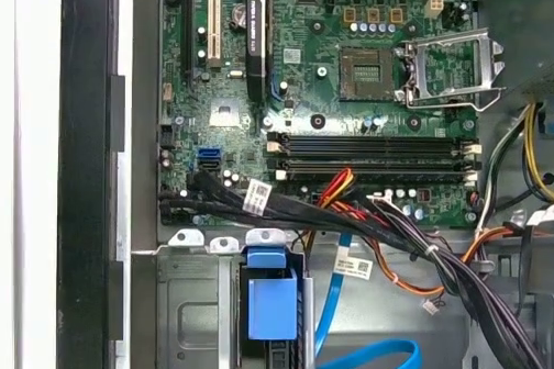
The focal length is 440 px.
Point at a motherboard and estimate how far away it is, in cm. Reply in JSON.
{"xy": [302, 74], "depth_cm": 33.6}
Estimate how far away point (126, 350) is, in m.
0.18
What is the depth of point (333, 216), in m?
0.26
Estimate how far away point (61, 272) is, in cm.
16.9
